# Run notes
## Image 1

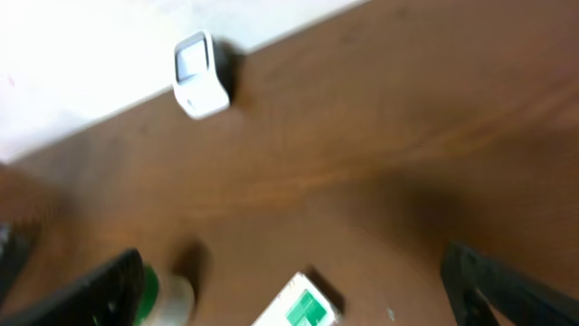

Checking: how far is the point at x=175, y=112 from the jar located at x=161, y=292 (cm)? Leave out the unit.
36.9
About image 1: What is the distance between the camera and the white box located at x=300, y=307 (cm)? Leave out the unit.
26.5
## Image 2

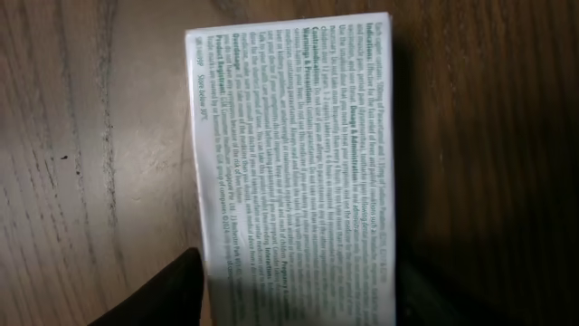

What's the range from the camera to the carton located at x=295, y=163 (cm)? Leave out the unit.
7.6
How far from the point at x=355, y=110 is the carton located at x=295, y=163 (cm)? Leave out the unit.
2.0
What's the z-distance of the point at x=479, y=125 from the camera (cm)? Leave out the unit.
9.0
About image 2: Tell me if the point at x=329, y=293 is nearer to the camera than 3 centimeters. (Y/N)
N
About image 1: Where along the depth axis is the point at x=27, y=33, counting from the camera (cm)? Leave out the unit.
53.7
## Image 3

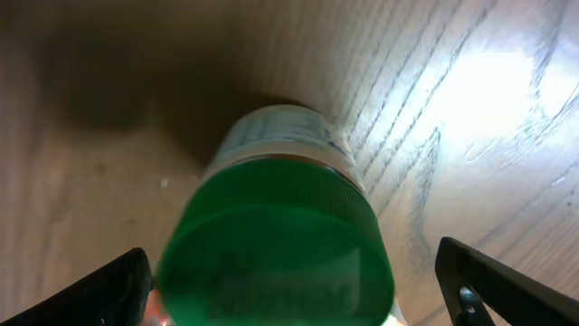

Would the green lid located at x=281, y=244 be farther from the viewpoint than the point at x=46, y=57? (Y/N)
N
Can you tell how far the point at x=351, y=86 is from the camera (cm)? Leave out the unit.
13.8
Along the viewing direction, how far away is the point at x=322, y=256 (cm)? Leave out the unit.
7.1
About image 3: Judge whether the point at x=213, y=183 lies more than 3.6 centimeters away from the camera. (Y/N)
Y
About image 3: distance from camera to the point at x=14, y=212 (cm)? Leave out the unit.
17.9
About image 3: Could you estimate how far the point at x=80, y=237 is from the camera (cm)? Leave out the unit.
18.6
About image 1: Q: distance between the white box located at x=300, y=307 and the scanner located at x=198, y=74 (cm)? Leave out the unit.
38.2
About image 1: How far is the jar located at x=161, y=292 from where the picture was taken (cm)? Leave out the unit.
30.4
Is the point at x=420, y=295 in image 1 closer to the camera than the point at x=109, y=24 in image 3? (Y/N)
N
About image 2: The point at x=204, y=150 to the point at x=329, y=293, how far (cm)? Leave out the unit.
5.1
